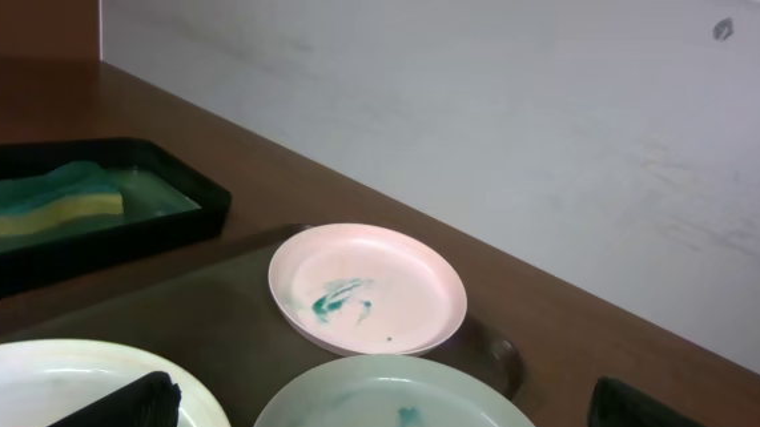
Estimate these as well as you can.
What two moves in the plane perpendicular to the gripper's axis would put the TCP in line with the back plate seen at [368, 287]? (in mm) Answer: left: 15, down: 152
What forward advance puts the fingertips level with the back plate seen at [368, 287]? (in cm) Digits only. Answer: 29.8
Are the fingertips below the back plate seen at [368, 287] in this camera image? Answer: yes
